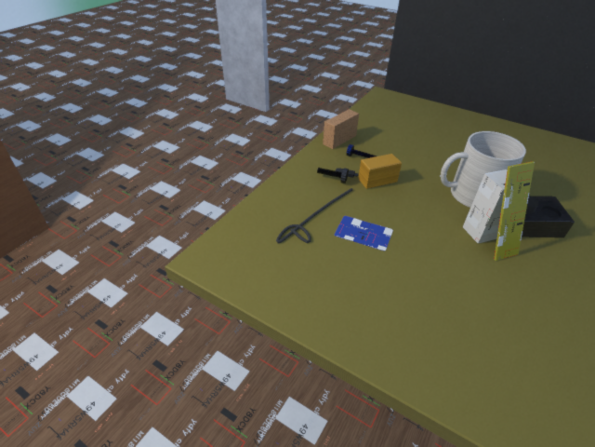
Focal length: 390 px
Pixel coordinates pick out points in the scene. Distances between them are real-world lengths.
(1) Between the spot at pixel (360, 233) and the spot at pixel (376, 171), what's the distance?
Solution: about 135 millimetres
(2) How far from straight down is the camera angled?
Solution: about 48 deg
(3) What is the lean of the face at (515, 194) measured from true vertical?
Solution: about 19 deg
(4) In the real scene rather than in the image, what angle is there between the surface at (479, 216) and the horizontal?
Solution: about 90 deg
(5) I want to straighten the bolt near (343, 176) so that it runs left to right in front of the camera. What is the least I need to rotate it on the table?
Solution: about 19 deg
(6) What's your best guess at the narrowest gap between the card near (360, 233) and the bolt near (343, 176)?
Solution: about 85 millimetres
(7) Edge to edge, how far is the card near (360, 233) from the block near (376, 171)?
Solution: about 88 millimetres
